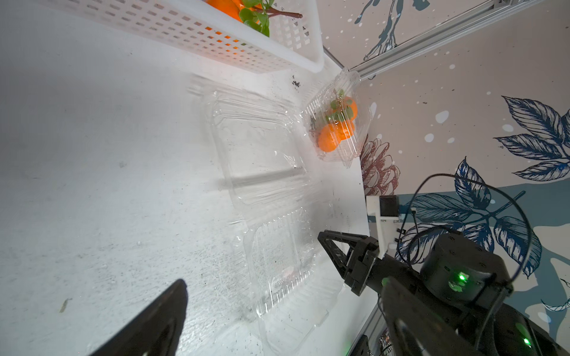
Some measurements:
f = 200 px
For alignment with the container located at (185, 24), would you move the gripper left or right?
left

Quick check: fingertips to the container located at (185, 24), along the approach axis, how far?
around 6.1 inches

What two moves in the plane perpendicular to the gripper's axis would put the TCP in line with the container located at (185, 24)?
left 3.5 inches and up 4.7 inches

